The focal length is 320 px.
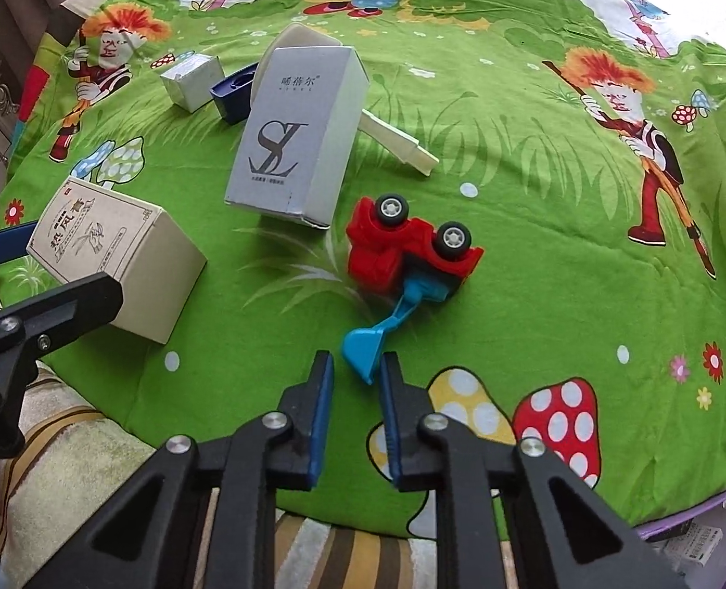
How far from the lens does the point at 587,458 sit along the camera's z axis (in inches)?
4.25

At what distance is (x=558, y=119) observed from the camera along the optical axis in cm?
18.4

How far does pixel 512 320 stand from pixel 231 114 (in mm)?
214

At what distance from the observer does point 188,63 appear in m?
0.181

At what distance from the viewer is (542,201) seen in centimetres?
15.6

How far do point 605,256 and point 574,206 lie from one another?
0.115ft

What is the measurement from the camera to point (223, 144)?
18.4 cm

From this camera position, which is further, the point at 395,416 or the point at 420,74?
the point at 420,74

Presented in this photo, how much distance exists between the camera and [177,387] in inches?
5.09

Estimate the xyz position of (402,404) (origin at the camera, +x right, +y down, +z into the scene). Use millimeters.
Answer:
(12, 32, 90)

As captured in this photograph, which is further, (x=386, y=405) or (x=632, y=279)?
(x=632, y=279)

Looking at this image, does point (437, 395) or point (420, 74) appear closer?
point (437, 395)

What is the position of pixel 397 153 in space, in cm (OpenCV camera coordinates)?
(1.9, -7.5, 15.8)

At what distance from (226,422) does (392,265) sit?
9.8 centimetres

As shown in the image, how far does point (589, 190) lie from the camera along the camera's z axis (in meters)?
0.159

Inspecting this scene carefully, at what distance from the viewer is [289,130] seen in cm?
11.8

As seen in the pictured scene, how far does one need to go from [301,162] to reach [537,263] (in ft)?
0.397

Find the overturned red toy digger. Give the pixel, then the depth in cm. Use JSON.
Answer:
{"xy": [407, 249], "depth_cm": 11.6}
